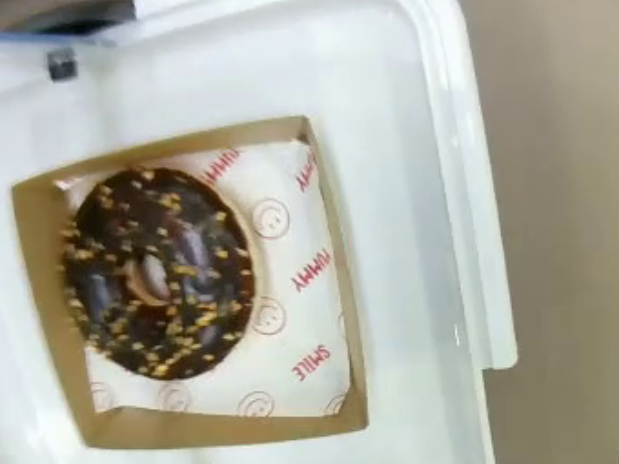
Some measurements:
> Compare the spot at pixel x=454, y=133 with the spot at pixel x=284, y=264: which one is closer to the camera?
It's the spot at pixel x=454, y=133.
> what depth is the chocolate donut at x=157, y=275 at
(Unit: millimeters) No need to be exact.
Roughly 276 millimeters.
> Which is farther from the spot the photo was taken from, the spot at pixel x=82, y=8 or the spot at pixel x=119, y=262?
It's the spot at pixel x=119, y=262.
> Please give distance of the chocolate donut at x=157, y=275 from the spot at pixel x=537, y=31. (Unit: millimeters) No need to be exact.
It comes to 189 millimeters.
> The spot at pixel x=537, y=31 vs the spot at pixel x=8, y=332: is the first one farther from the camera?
No
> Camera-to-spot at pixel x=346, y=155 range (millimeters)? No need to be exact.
Maybe 271 millimeters.
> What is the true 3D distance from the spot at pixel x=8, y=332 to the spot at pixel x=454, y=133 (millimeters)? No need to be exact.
It's about 249 millimeters.
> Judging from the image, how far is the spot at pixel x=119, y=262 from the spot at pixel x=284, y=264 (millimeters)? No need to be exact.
Around 72 millimeters.
